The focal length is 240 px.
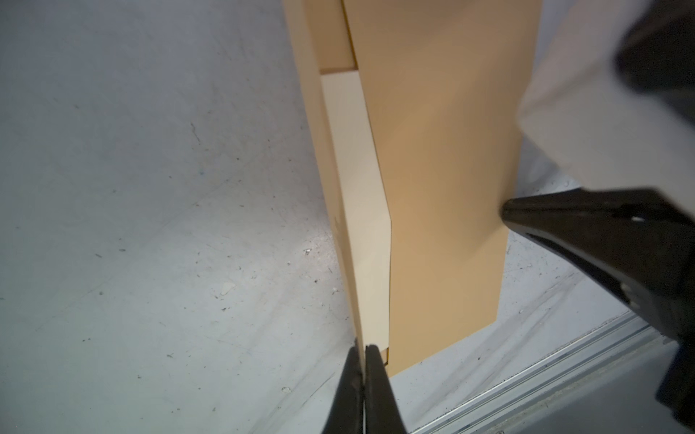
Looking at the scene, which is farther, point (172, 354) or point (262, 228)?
point (172, 354)

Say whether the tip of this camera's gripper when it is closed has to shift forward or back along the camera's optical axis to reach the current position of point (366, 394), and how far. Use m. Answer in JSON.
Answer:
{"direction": "back", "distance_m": 0.025}

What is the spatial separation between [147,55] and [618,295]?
218mm

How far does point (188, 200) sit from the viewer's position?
4.43 inches

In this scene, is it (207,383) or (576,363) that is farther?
(576,363)

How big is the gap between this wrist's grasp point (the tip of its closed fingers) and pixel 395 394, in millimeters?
158

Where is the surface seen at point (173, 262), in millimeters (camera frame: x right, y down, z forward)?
(-91, 22, 123)

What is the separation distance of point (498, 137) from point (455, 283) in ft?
0.28

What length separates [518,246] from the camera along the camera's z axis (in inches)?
6.64

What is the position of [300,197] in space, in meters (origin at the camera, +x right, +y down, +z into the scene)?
(-0.027, -0.009, 0.123)

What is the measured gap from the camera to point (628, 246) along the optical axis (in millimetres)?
84

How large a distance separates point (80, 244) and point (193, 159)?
0.07 meters

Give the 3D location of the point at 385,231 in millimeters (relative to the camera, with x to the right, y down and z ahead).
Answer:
(17, 7, 125)

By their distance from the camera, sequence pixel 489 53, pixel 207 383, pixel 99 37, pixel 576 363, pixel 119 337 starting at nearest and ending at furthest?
pixel 99 37 → pixel 489 53 → pixel 119 337 → pixel 207 383 → pixel 576 363

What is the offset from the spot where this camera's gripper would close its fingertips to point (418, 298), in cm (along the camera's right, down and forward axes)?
(4.0, -0.3, 5.5)

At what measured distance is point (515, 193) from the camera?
145mm

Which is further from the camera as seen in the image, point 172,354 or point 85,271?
point 172,354

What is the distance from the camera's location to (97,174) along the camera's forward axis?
10.0cm

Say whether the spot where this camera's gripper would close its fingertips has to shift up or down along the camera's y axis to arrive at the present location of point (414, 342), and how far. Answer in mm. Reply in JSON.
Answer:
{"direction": "down", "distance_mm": 29}

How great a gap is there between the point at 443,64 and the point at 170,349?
0.672 feet

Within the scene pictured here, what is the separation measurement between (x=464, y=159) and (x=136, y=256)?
0.553ft

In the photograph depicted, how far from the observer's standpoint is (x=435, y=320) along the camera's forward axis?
163mm

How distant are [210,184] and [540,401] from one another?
1.301ft

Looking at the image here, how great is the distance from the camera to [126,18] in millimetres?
83

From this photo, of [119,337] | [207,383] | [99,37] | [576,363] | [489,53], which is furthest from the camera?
[576,363]

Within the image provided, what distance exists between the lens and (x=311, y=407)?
0.20m

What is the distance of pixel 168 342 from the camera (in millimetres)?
143
